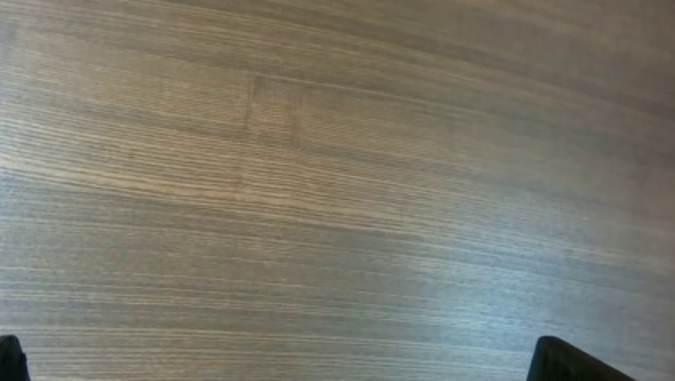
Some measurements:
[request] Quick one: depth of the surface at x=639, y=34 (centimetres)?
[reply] 53.3
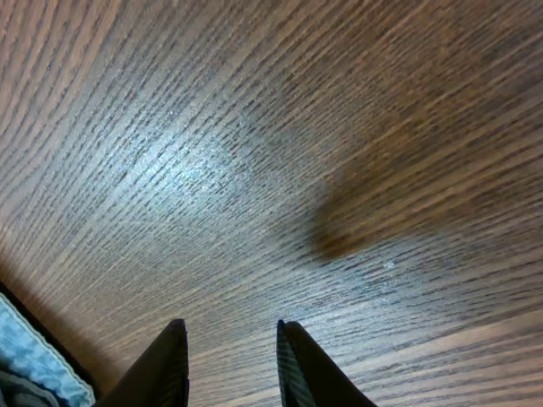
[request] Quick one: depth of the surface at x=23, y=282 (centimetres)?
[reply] 17.1
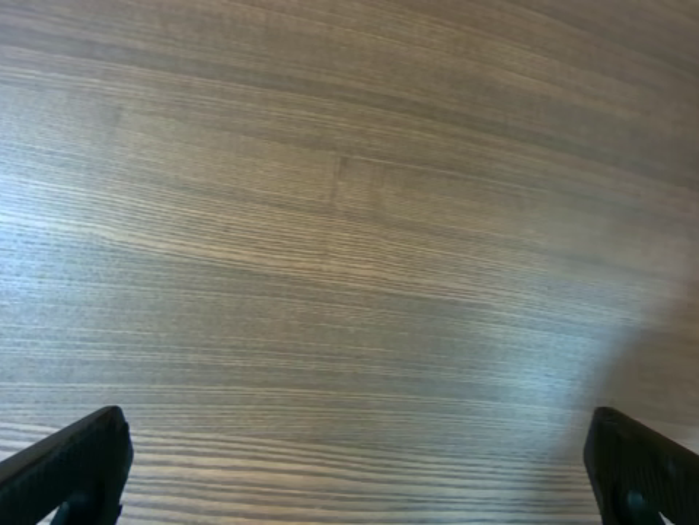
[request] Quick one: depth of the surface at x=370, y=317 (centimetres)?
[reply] 36.9
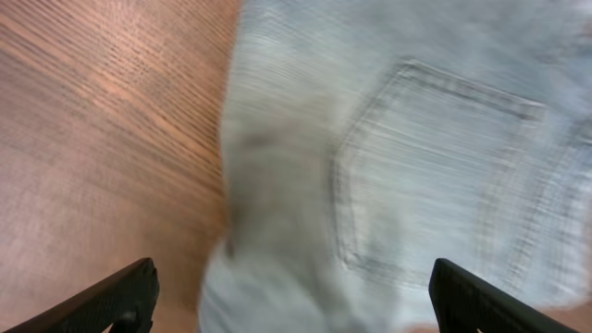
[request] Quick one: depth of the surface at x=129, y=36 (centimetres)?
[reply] 14.0
